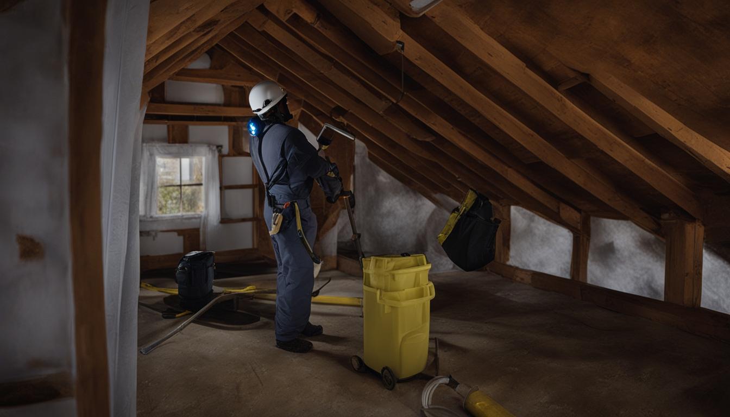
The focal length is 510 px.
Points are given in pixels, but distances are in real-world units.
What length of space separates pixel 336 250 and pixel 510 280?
1932mm

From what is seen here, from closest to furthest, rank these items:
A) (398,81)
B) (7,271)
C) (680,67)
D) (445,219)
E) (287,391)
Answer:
1. (7,271)
2. (680,67)
3. (287,391)
4. (398,81)
5. (445,219)

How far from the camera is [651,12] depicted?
1.89 meters

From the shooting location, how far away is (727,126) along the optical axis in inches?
87.8

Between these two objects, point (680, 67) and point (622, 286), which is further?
point (622, 286)

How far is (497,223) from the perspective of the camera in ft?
11.2

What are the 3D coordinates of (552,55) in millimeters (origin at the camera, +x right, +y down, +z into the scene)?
(890, -727, 2438)

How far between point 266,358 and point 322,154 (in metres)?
3.01

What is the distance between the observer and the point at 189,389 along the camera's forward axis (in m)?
2.55

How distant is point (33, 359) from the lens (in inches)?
28.3

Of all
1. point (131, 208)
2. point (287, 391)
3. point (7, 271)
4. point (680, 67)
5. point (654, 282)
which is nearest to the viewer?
point (7, 271)

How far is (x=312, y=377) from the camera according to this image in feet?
8.77

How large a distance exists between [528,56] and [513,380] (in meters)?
1.64

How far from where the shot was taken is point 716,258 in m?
4.23

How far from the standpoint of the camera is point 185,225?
6.15m

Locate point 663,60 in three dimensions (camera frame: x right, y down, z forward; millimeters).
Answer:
(1194, -592, 2051)

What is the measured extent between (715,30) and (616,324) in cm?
232

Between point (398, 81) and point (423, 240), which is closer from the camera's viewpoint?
point (398, 81)

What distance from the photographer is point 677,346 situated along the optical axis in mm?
3123

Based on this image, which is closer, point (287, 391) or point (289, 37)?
point (287, 391)

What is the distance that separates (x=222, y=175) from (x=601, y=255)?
14.5 feet

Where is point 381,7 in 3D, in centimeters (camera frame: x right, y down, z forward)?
(9, -104, 265)

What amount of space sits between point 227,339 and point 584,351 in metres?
2.20
